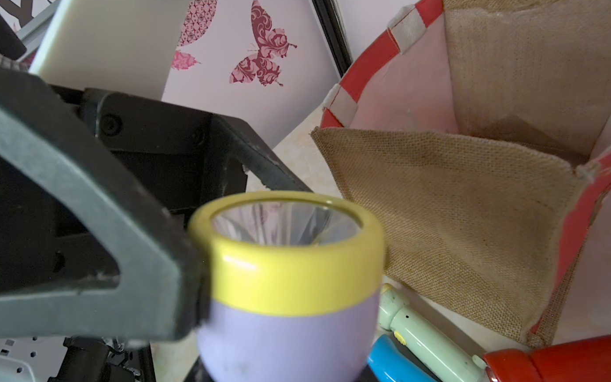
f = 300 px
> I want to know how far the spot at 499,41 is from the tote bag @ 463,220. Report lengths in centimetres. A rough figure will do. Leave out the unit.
21
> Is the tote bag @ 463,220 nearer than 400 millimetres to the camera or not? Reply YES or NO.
YES
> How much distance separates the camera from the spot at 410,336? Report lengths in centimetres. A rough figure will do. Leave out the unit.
33
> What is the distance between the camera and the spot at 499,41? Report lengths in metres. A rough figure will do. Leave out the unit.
0.34
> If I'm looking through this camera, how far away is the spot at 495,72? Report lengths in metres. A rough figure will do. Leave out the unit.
0.37
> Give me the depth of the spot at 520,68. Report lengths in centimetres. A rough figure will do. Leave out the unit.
35
